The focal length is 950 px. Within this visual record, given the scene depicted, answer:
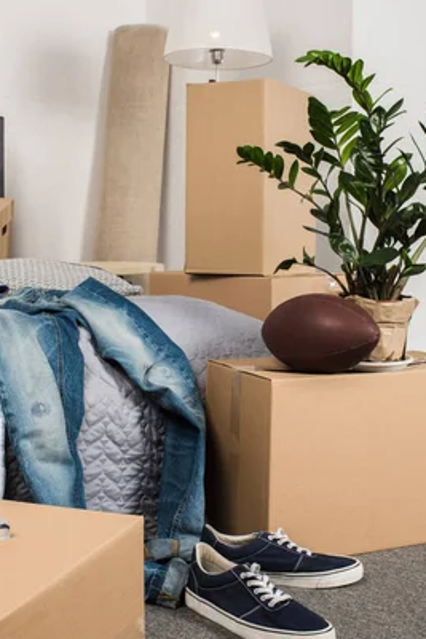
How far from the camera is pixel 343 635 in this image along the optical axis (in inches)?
55.5

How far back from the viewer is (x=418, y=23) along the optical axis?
344 cm

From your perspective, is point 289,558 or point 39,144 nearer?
point 289,558

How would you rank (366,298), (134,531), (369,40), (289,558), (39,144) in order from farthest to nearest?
(39,144) → (369,40) → (366,298) → (289,558) → (134,531)

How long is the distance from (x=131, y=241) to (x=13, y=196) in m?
0.51

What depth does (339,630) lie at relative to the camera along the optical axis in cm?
143

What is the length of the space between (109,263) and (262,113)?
961 millimetres

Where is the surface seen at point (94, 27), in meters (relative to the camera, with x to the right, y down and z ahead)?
(-0.51, -1.26, 4.03)

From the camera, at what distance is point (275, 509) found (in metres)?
1.67

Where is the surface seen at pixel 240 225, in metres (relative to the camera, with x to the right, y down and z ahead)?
(0.08, -0.26, 2.63)

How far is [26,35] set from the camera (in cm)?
378

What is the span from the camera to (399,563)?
1727 mm

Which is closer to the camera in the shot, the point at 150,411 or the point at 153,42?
the point at 150,411

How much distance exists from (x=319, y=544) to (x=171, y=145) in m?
2.69

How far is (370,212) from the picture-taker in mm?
1901

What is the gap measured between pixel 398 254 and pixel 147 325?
491 millimetres

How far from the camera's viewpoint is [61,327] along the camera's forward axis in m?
1.67

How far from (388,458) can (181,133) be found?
2.53 metres

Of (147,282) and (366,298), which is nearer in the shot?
(366,298)

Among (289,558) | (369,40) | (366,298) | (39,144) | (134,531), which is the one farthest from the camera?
(39,144)

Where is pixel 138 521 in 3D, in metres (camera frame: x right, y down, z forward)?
(-0.07, 0.20, 0.94)

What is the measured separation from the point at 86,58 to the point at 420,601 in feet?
10.0

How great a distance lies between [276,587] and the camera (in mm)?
1508
